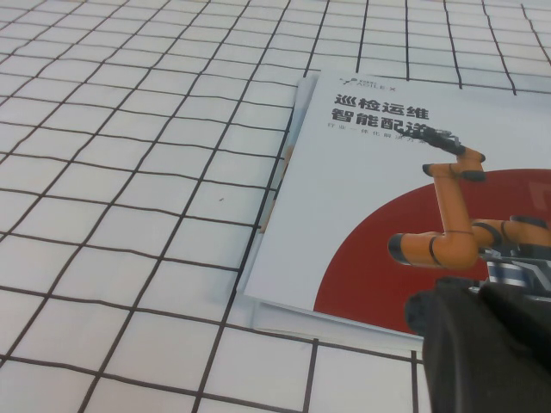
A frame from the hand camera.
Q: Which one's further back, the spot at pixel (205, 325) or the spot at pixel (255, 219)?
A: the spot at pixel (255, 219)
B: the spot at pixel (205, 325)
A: A: the spot at pixel (255, 219)
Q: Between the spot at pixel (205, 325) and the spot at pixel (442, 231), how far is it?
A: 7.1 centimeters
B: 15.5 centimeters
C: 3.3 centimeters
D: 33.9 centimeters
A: B: 15.5 centimeters
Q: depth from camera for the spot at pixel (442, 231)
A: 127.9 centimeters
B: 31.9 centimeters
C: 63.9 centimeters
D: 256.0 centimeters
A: B: 31.9 centimeters
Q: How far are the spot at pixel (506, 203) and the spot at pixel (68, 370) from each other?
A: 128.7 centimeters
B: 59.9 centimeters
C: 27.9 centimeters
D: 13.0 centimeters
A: C: 27.9 centimeters
